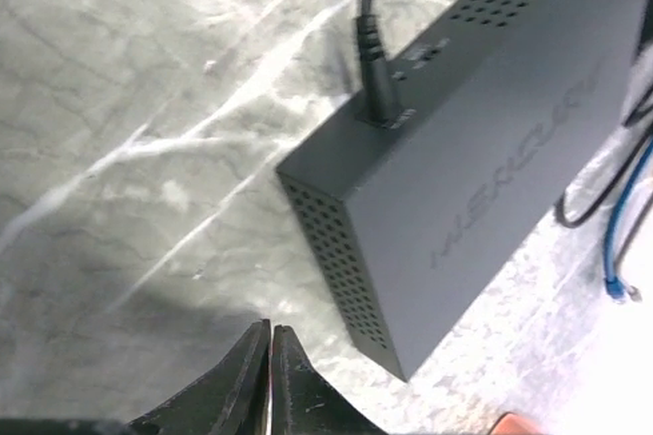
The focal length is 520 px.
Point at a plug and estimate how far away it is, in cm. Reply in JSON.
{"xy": [379, 76], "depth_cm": 12.8}
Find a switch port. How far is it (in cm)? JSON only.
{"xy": [389, 118], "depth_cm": 13.3}
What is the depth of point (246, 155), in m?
0.129
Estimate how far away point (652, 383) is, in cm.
70.0
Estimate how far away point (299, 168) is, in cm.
13.5
